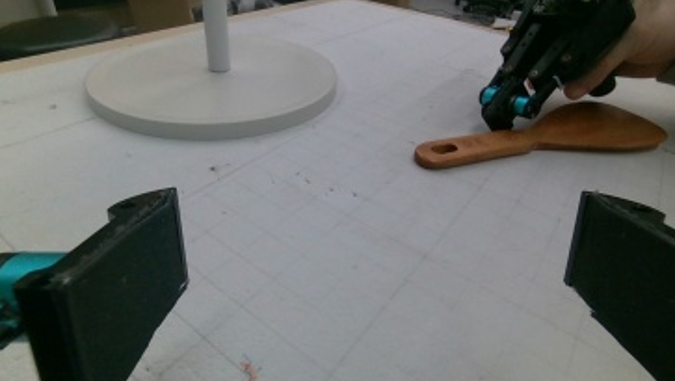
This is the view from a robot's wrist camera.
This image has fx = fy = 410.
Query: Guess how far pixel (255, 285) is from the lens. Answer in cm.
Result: 18.1
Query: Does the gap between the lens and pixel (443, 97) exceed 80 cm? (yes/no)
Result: no
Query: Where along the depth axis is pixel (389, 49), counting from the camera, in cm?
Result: 48.0
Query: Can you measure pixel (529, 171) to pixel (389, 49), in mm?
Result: 265
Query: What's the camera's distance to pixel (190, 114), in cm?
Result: 28.2
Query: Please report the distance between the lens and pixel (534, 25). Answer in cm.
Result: 31.9
